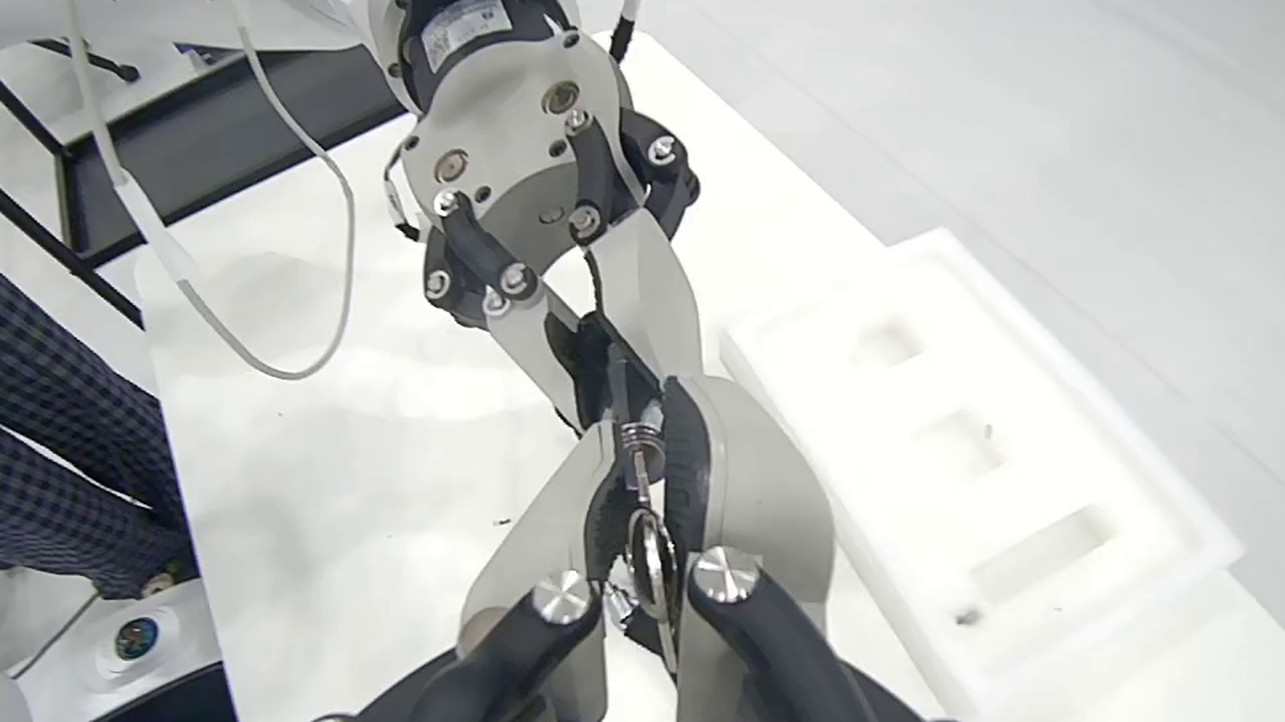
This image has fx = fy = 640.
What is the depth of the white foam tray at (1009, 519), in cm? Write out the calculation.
Actual size ≈ 29.5 cm
Edge pixels: (866, 271), (1100, 640)
Apparent size = √((1100 - 866)² + (640 - 271)²) = 437 px
Distance from the camera = focal length · actual size / apparent size = 640 · 29.5 / 437 = 43.2 cm
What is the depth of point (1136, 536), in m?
0.38
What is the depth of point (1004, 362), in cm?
44.7
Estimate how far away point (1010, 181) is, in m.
1.41
